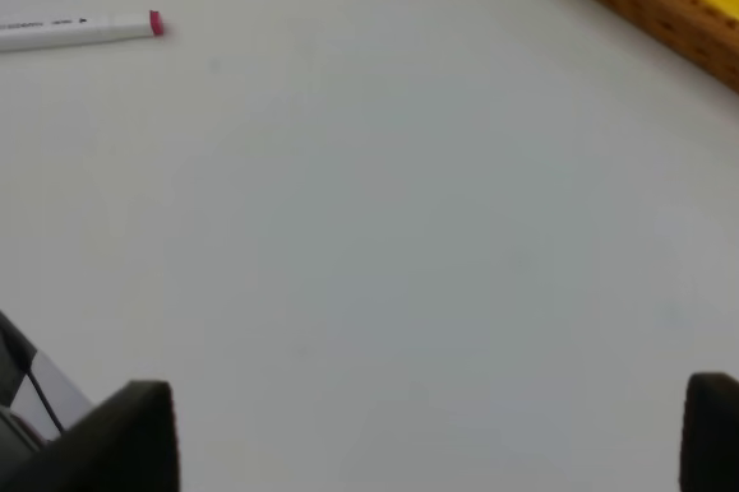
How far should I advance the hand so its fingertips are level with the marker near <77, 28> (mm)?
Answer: 384 millimeters
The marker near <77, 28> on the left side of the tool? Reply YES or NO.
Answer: YES
